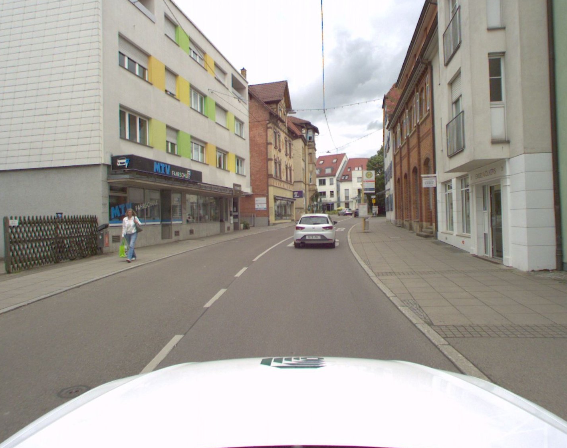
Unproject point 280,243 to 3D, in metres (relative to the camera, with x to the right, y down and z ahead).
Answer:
(-0.15, 0.90, 18.42)

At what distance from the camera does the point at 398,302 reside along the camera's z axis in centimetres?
668

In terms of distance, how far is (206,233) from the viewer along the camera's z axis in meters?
24.4

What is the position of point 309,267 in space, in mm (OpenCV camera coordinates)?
(705, 1170, 10743)

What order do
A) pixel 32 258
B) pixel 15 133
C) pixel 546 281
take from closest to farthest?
pixel 546 281 < pixel 32 258 < pixel 15 133

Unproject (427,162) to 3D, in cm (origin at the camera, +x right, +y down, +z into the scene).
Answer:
(737, -314, 1964)

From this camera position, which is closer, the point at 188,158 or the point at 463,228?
the point at 463,228

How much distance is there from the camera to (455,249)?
535 inches

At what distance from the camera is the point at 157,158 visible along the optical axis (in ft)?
61.6

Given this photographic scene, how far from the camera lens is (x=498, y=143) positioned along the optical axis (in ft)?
30.9

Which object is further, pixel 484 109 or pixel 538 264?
pixel 484 109

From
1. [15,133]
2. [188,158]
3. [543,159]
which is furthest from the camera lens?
[188,158]

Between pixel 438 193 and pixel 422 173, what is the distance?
13.1ft

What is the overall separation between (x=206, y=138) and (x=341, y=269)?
54.7ft

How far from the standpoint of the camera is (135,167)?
15381 mm

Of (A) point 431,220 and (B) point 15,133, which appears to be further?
(A) point 431,220

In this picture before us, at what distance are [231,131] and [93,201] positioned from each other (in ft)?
50.3

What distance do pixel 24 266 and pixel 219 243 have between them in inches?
362

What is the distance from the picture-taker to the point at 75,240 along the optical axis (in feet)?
44.7

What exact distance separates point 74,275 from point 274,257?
595 cm

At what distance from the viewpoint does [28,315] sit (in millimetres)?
6310

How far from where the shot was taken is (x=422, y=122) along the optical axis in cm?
1976

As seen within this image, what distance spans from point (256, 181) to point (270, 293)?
33.2 meters
